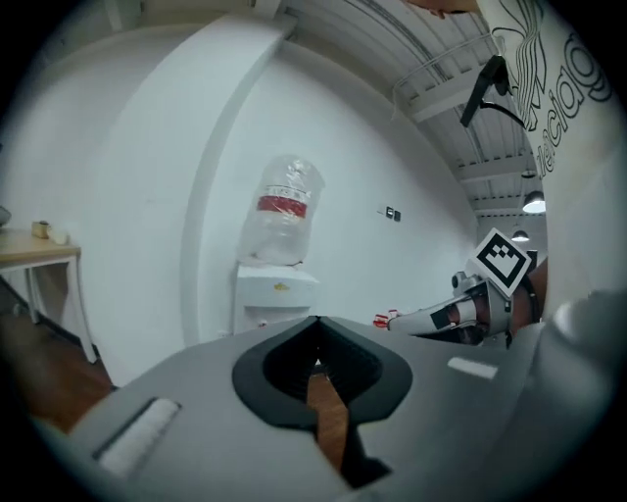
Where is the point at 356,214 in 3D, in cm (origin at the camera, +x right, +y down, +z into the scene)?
(29.7, -25.0, 101.2)

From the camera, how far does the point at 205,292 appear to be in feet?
2.122

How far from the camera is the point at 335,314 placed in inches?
39.04

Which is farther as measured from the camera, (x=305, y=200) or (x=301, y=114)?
(x=301, y=114)

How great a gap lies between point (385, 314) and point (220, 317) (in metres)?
1.308

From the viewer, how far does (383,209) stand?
1129 millimetres

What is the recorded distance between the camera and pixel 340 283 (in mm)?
991

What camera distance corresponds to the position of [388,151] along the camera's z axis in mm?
1137

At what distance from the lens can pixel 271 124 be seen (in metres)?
0.723

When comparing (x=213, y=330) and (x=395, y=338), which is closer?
(x=395, y=338)

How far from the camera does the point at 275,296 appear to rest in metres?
0.479

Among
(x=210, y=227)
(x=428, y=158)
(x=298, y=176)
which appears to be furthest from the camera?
(x=428, y=158)

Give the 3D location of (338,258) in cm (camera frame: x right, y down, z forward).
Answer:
(16.1, 6.0, 97.0)

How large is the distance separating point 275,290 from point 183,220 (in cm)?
40.9

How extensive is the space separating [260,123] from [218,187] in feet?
1.544

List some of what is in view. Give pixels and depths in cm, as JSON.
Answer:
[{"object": "dispenser", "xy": [275, 294], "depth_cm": 47.9}]

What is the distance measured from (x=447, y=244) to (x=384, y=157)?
1672mm

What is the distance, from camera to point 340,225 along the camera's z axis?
963 mm
